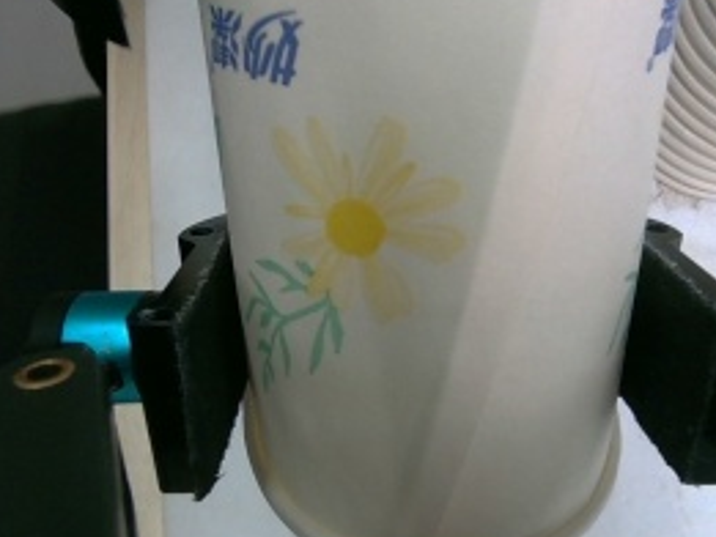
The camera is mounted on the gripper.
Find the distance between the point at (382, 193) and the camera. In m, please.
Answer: 0.068
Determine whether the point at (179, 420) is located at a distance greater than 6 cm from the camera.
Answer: Yes.
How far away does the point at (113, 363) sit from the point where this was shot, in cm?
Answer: 8.1
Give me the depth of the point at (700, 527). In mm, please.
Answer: 161
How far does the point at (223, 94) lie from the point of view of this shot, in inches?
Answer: 2.9
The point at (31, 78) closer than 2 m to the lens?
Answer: Yes.
